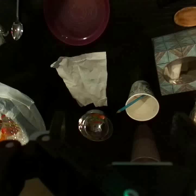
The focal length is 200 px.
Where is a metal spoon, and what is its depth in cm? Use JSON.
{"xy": [16, 30], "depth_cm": 61.5}
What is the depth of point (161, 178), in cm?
8.7
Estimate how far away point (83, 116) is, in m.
0.696
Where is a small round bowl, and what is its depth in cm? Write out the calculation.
Location: (91, 130)
Edge pixels: (84, 113), (106, 139)
Apparent size = √((106 − 84)² + (139 − 113)²) = 34 px
Physical size ≈ 11.8 cm
Distance = focal length × physical size ÷ apparent size = 200 × 11.8 ÷ 34 = 69.4 cm
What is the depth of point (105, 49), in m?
0.598
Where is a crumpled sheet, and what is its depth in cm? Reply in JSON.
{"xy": [87, 79], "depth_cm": 64.8}
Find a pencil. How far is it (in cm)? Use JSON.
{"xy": [131, 103], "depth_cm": 55.2}
